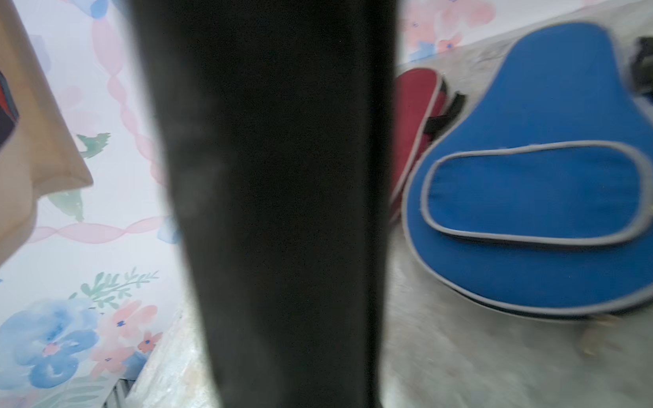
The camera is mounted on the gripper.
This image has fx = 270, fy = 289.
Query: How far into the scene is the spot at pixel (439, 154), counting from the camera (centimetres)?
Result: 28.7
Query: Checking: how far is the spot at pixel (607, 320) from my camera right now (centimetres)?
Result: 17.6
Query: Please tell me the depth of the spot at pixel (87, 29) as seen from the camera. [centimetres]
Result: 45.4
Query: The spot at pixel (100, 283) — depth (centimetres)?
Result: 49.7
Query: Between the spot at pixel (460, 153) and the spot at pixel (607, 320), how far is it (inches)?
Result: 6.4
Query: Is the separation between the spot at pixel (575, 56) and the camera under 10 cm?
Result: no
